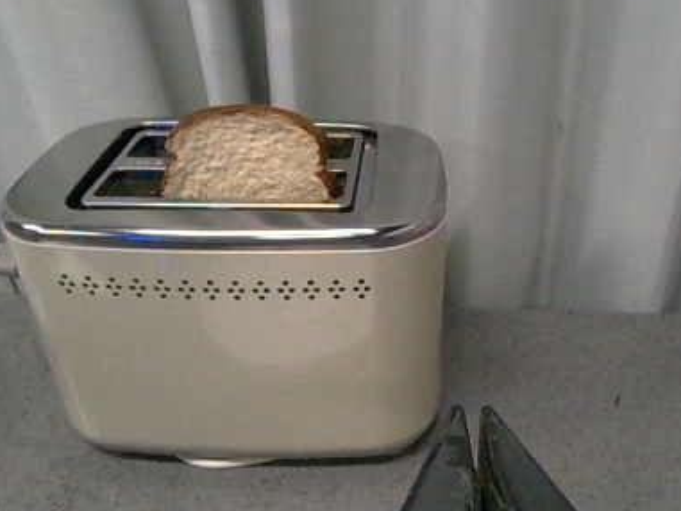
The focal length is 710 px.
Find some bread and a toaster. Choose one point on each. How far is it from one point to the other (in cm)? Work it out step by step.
Bread: at (256, 154), depth: about 40.2 cm
Toaster: at (217, 333), depth: about 39.7 cm
Difference in the image plane: about 10.3 cm
Depth difference = 40.2 - 39.7 = 0.5 cm
Total distance = sqrt(difference in the image plane^2 + depth difference^2) = sqrt(10.3^2 + 0.5^2) = 10.3 cm
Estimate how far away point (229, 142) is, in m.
0.402
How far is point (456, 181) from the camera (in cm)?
57.5
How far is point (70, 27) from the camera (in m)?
0.494
